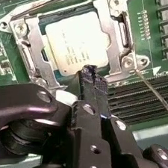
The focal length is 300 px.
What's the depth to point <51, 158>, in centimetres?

Approx. 11.0 centimetres

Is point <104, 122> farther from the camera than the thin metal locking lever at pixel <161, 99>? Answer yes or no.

No

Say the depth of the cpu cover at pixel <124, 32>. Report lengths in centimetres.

Approx. 21.8 centimetres

